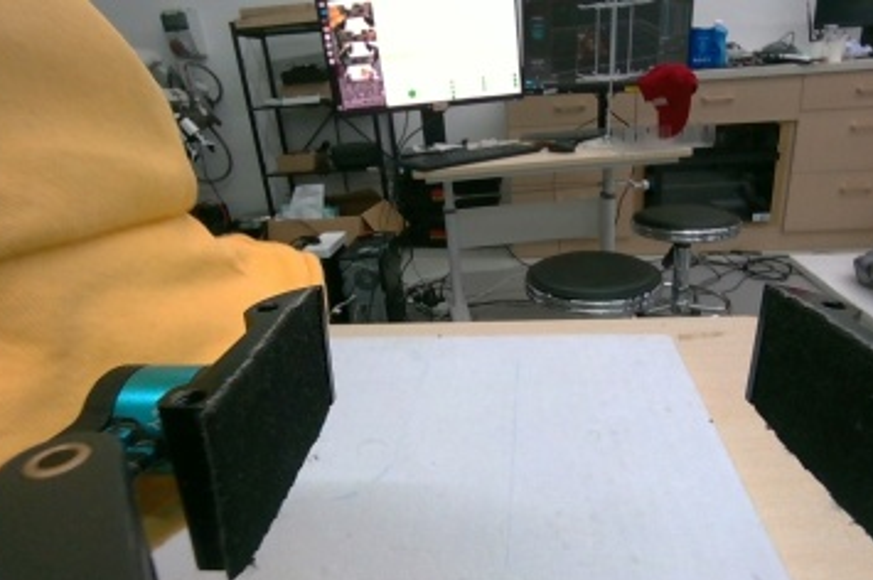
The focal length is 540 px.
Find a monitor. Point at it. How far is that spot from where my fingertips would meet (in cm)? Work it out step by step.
Where the fingertips would meet: pixel (526, 325), depth ≈ 11.2 cm
Monitor: pixel (421, 55), depth ≈ 168.4 cm
Forward = object depth − fingertip depth = 168.4 − 11.2 = 157.2 cm
Right of the fingertips ≈ -20.7 cm
Down from the fingertips ≈ -76.1 cm
Total distance = √(forward² + right² + down²) = √(157.2² + (-20.7)² + (-76.1)²) = 175.9 cm
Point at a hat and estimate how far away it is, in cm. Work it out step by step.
Location: (667, 84)
Edges: (660, 65), (685, 123)
Apparent span = √((685 − 660)² + (123 − 65)²) = 63 px
Physical span ≈ 18.2 cm
Distance from the camera = focal length × physical span ÷ apparent span = 540 × 18.2 ÷ 63 = 156.0 cm
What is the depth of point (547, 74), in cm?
179.8
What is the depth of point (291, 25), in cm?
284.5
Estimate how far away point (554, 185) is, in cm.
251.0
